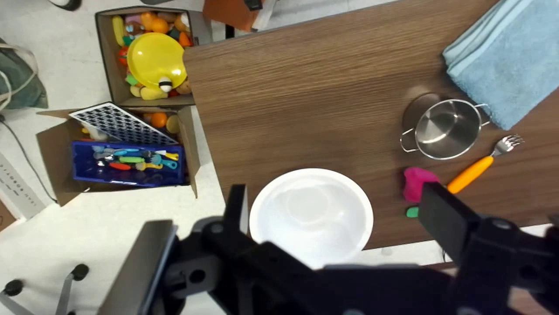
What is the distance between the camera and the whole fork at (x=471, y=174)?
Roughly 57.7 cm from the viewpoint.
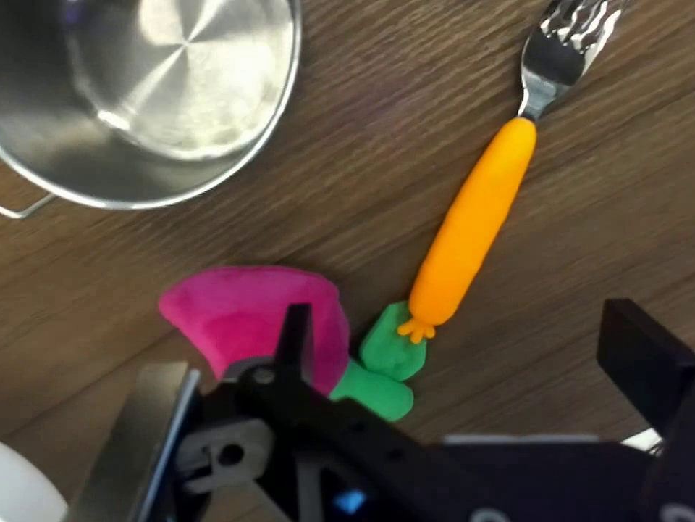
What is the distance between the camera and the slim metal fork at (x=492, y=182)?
Roughly 21.4 cm from the viewpoint.
